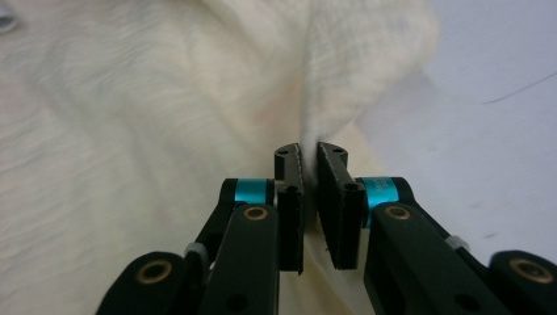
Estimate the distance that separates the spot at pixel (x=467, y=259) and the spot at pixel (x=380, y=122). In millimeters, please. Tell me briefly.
Straight line: 112 millimetres.
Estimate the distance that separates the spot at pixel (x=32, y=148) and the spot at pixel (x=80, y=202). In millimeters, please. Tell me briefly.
Straight line: 51 millimetres.
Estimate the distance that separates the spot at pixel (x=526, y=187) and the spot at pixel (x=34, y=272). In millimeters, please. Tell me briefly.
Straight line: 242 millimetres.
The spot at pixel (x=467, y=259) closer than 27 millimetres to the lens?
No.
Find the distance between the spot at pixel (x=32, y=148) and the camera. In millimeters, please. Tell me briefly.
Its depth is about 163 millimetres.
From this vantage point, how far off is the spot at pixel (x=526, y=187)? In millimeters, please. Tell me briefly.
It's 143 millimetres away.
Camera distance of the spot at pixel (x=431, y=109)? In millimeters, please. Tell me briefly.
The depth is 165 millimetres.
